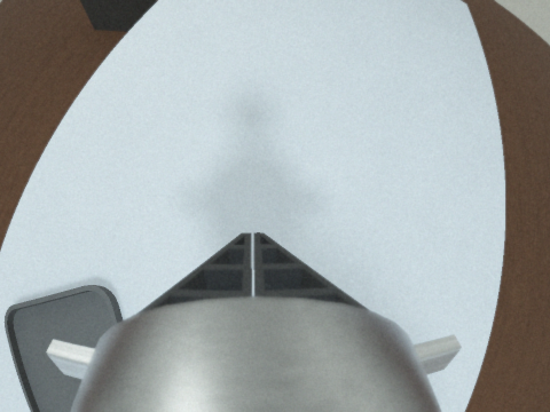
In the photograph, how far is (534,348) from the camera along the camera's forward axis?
1.110 metres

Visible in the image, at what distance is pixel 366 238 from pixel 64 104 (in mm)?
1819

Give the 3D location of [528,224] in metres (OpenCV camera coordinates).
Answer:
(1.721, 0.125, 1.343)

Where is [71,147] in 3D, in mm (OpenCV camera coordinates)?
(-214, -63, 236)

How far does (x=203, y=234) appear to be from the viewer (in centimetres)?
22.6

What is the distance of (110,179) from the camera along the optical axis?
0.231 metres

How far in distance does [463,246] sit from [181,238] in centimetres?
27.6

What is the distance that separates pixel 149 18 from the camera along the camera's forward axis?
29.9 cm

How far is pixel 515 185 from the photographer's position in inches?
55.54

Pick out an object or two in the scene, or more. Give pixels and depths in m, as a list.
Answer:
- tray (48, 324): 0.182 m

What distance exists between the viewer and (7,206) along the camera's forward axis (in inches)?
42.07

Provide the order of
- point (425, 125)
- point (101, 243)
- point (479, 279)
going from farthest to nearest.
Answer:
point (425, 125)
point (479, 279)
point (101, 243)

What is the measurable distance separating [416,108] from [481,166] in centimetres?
11.0

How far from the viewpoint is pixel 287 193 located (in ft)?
0.795

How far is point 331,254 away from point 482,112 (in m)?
0.310

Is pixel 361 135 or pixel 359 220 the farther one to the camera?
pixel 361 135

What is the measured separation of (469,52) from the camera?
1.137 feet
